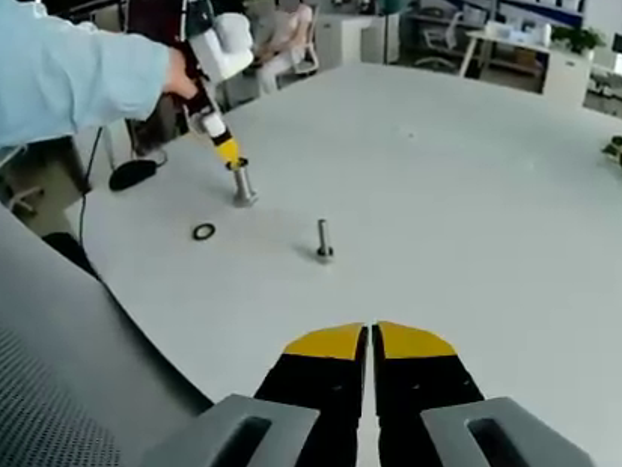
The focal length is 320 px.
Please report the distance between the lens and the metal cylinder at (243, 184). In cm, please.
46.2 centimeters
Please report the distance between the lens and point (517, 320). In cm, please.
28.0 centimeters
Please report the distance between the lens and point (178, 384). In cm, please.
28.0 centimeters
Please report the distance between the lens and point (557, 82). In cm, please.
185.9 centimeters
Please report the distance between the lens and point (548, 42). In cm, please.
195.0 centimeters
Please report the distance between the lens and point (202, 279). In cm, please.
37.7 centimeters
